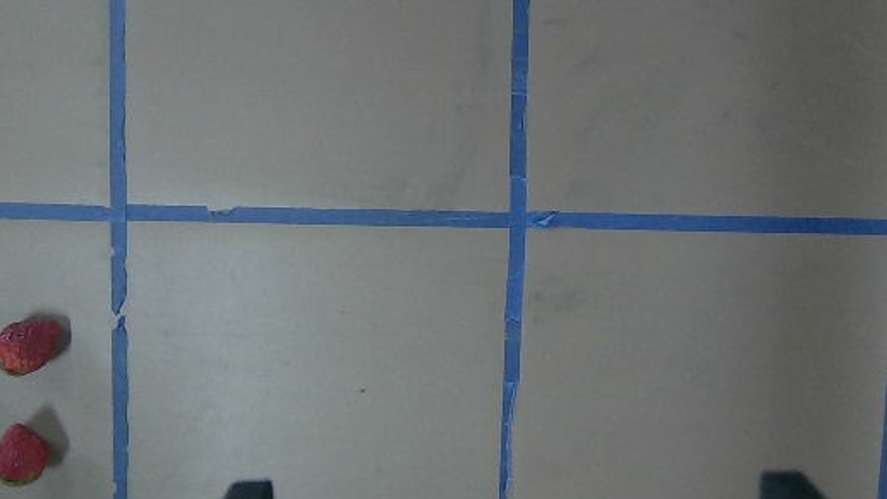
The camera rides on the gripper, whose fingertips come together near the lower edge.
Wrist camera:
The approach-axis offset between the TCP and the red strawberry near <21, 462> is 295 millimeters.
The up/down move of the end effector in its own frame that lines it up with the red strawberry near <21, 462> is 124 millimeters down.
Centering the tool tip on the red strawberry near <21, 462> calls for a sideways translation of 270 millimeters to the left.
